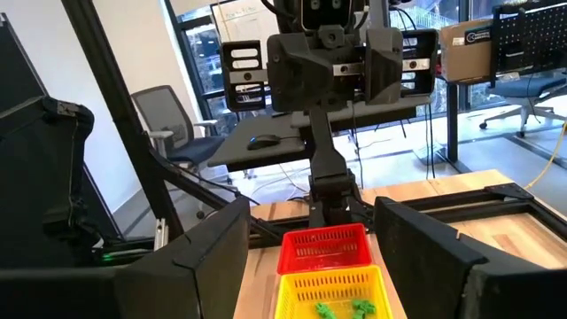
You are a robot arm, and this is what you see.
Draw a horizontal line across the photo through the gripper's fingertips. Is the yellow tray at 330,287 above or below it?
In the photo, the yellow tray at 330,287 is below the gripper's fingertips.
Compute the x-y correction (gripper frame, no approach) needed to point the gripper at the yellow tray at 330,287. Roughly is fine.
The gripper should go 5 centimeters right and 29 centimeters down.
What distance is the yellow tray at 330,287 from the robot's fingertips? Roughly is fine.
39 centimeters from the fingertips.
